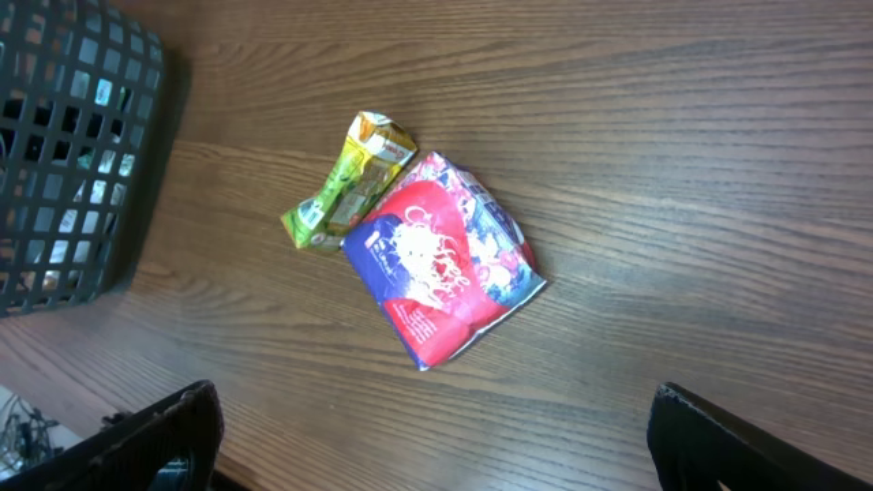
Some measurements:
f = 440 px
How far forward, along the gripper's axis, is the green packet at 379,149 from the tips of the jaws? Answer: It's 30.3 cm.
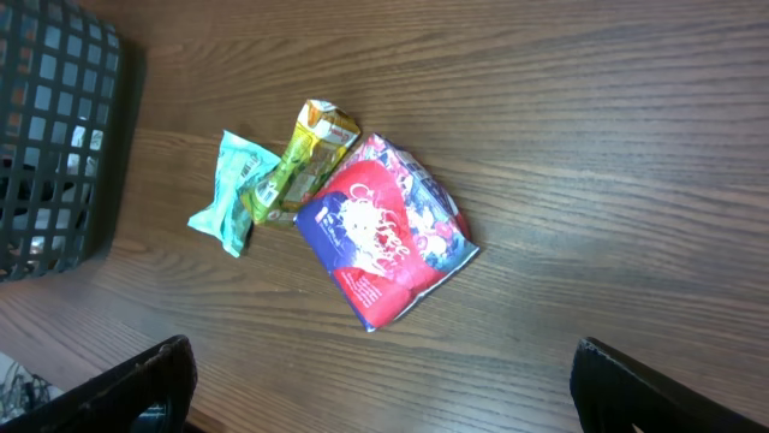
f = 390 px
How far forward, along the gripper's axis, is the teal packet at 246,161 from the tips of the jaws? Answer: It's 35.4 cm.
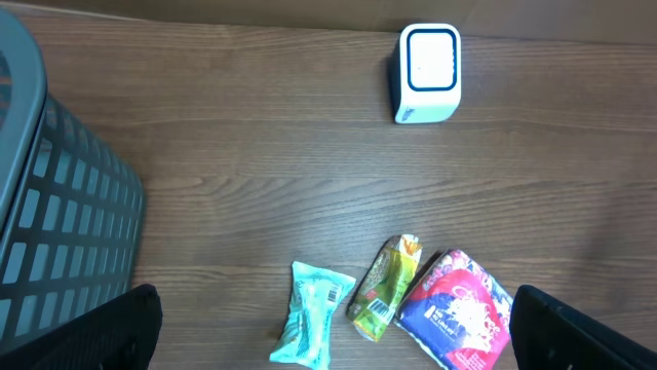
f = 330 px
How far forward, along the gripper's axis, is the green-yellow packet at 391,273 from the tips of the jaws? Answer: It's 26.0 cm.
